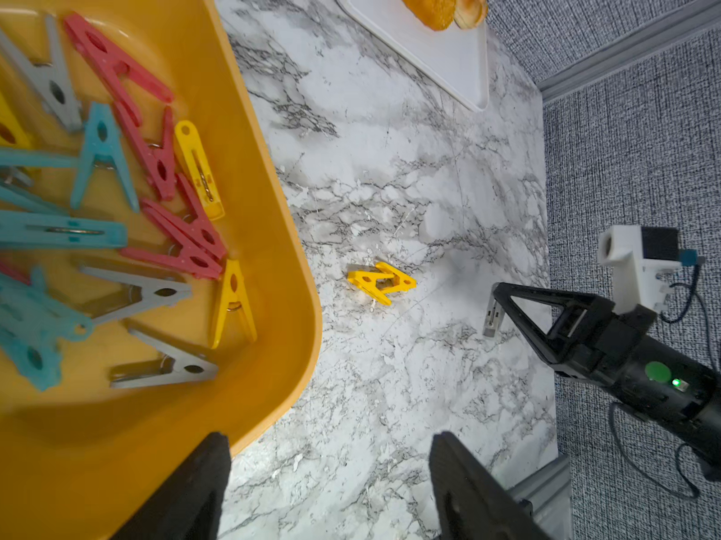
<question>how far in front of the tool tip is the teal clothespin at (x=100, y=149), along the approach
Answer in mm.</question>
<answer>107 millimeters</answer>
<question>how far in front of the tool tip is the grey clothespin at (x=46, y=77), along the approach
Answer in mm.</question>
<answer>113 millimeters</answer>
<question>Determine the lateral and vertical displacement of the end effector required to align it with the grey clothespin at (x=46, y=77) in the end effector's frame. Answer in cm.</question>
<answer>13.7 centimeters to the left, 10.2 centimeters up</answer>
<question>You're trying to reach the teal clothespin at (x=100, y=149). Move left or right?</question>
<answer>left</answer>
